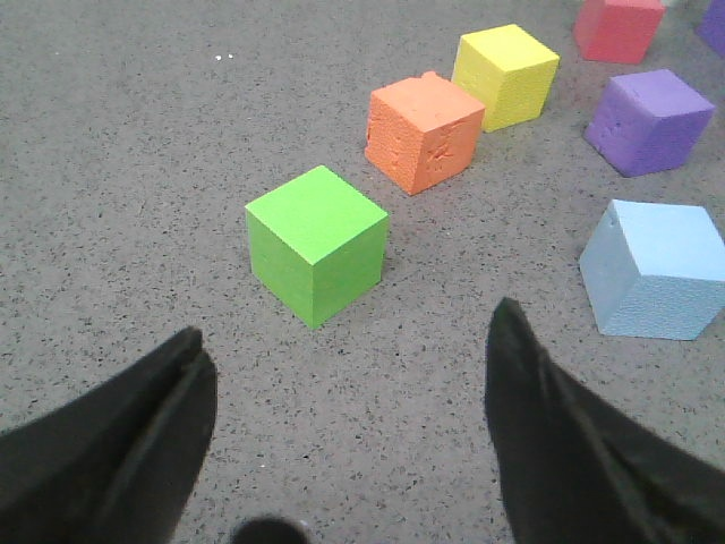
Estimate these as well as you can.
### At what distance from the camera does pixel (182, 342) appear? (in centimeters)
9.9 centimeters.

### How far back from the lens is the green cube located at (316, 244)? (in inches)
12.0 inches.

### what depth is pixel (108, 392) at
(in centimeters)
8.2 centimeters.

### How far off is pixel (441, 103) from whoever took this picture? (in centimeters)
40.7 centimeters.

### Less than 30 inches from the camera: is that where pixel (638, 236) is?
Yes.

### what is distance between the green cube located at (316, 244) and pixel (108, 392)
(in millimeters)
223 millimeters.

